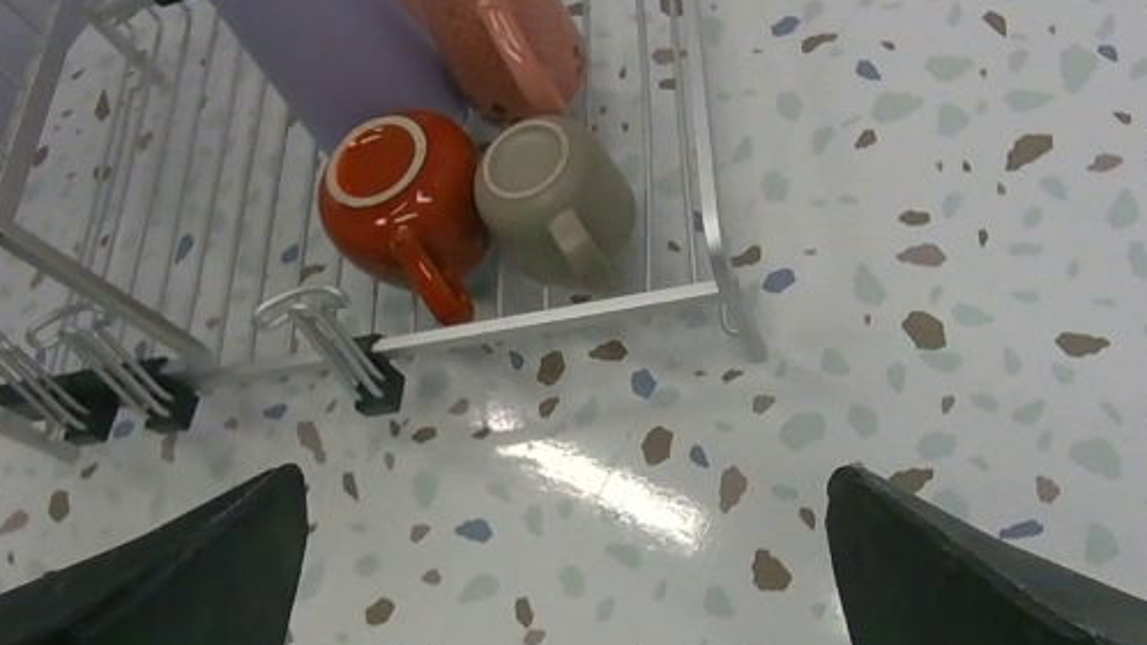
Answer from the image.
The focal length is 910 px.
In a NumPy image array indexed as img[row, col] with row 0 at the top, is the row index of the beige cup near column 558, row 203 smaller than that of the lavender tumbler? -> no
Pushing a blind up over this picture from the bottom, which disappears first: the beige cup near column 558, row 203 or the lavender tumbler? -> the beige cup
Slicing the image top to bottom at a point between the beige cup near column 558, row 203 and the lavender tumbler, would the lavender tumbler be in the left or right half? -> left
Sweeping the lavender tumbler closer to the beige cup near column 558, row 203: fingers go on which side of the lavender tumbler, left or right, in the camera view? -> left
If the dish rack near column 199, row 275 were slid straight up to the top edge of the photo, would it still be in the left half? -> yes
